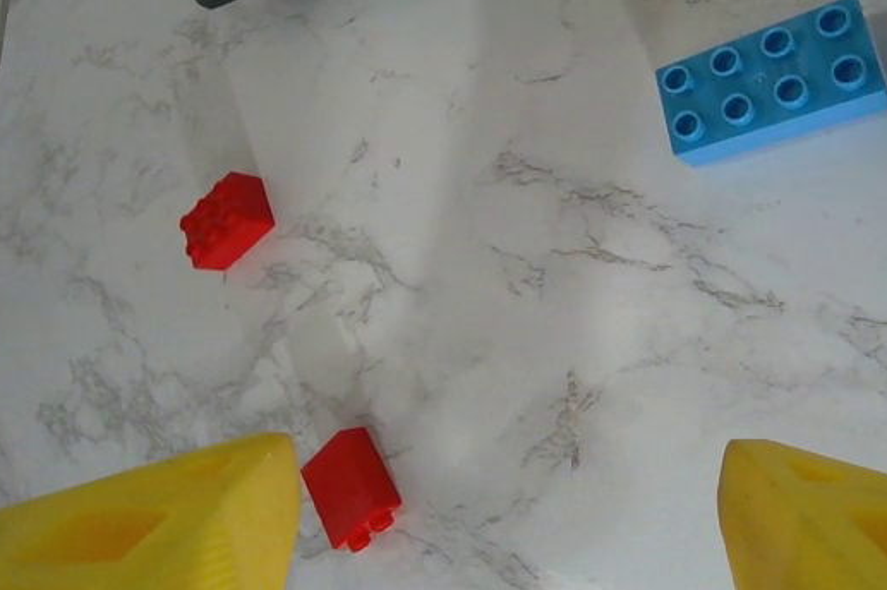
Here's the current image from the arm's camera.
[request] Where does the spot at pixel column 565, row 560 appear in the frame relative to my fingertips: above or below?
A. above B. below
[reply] B
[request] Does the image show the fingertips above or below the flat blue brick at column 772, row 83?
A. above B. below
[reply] B
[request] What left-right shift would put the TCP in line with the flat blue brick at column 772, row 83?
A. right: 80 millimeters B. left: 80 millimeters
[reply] A
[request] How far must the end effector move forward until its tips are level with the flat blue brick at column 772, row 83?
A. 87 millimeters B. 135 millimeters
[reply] B
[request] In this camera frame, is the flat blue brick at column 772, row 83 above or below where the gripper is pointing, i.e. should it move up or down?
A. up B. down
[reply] A
